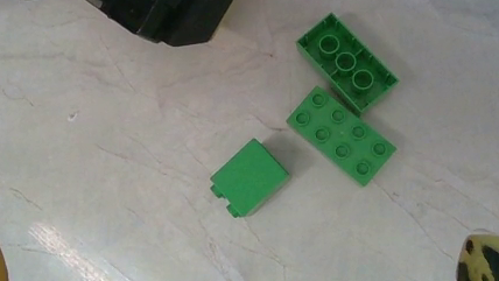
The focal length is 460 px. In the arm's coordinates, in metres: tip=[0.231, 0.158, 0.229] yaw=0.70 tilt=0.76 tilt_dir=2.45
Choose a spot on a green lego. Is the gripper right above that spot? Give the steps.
Green lego: at (359, 150)
Spot straight below the gripper: (288, 234)
Gap right in the picture ≈ 0.048 m
Gap up in the picture ≈ 0.050 m
Picture right, in the arm's axes = (cos(yaw), sin(yaw)) = (cos(0.70), sin(0.70)) = (0.765, 0.644)
Picture up, in the arm's axes = (-sin(yaw), cos(yaw)) = (-0.644, 0.765)
Move = gap right × picture right + gap up × picture up = 0.048 × (0.765, 0.644) + 0.050 × (-0.644, 0.765) = (0.005, 0.069) m
Target = tip + move = (0.231, 0.158) + (0.005, 0.069) = (0.236, 0.227) m
Length of the move = √(0.005² + 0.069²) = 0.069 m
Lined up (within 0.02 m)? 0.069 ≥ 0.02, so no
